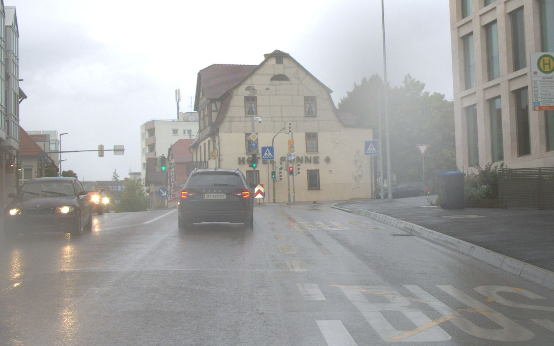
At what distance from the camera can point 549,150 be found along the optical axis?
44123 mm

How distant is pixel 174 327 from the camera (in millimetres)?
8977

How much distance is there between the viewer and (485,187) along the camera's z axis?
105ft

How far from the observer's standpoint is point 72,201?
23.1 metres

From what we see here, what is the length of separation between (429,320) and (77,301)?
3.90 metres

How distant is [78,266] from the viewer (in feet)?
47.7

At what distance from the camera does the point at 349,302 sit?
1086cm

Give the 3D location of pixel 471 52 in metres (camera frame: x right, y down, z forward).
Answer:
(10.45, -6.17, 52.53)

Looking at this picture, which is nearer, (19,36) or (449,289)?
(449,289)

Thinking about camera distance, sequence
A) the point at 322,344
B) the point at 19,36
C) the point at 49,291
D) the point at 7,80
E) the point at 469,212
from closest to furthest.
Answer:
the point at 322,344, the point at 49,291, the point at 469,212, the point at 7,80, the point at 19,36

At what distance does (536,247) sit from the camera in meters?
15.7

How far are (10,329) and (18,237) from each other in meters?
14.1

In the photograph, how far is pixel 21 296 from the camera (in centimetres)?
1139

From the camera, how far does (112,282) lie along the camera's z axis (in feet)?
40.8

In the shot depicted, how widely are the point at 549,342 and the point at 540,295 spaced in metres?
3.18

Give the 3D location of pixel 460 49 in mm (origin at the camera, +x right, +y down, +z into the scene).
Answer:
(9945, -6393, 53085)

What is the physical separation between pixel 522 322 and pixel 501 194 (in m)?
22.8

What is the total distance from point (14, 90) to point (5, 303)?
109 feet

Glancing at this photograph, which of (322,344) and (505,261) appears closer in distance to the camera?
(322,344)

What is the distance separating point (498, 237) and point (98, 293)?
28.4ft

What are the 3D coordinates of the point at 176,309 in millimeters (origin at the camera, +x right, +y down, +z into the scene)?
(-1020, 1447, 10259)

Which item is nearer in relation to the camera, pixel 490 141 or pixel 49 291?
pixel 49 291

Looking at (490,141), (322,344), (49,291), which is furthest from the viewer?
(490,141)
